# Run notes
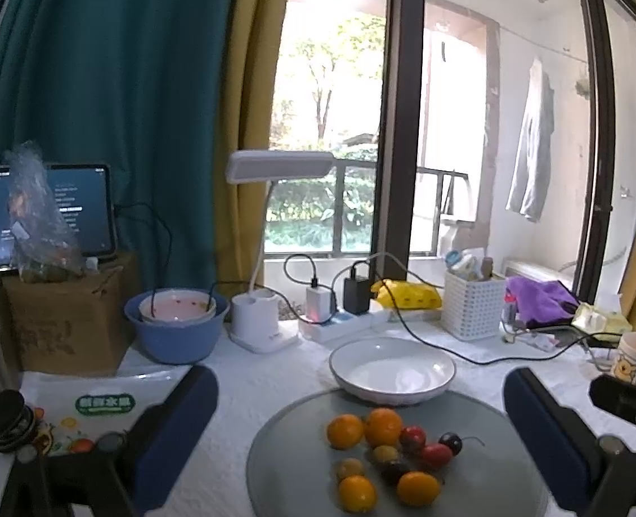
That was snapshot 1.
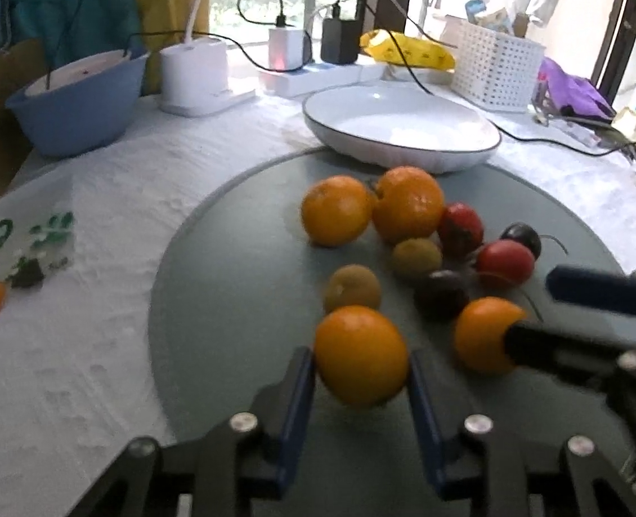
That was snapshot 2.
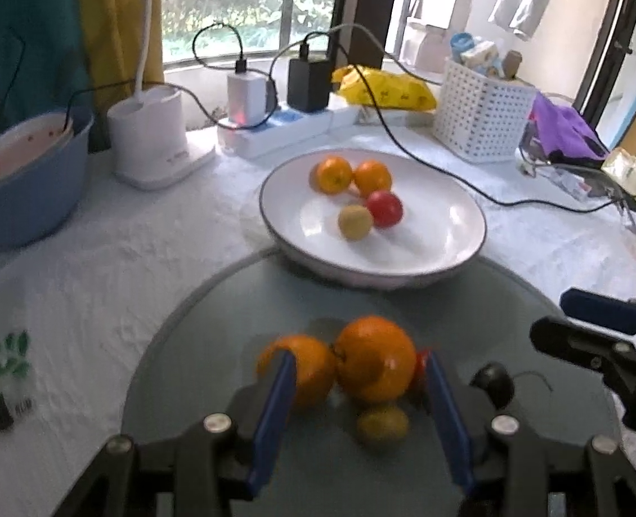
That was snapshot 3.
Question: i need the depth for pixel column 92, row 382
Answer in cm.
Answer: 16.5 centimetres

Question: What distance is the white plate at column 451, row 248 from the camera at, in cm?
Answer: 25.5 centimetres

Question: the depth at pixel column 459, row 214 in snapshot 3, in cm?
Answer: 27.4 centimetres

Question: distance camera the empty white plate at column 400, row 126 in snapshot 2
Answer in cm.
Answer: 31.4 centimetres

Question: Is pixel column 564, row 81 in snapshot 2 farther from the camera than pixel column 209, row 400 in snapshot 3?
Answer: yes

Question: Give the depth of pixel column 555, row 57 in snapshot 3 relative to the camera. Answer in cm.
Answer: 108.2 centimetres

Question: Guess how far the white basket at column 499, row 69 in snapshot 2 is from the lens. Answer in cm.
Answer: 35.2 centimetres

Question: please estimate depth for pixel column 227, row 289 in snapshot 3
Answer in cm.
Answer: 22.4 centimetres

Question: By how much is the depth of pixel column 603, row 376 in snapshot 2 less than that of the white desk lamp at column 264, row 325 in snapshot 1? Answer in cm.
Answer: 50.2 centimetres

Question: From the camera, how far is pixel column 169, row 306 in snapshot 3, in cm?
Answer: 21.1 centimetres

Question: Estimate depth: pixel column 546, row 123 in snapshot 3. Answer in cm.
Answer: 41.1 centimetres

